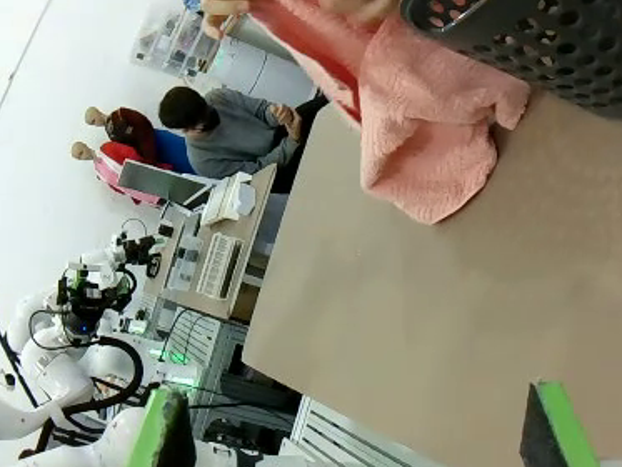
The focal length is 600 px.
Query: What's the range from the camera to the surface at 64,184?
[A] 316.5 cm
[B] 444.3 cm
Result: B
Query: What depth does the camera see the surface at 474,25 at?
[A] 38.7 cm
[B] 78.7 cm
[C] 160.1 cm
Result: A
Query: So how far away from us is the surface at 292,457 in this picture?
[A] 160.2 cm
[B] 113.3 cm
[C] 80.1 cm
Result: B
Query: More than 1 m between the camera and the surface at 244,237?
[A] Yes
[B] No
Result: A
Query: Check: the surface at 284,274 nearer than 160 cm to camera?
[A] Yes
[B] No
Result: A
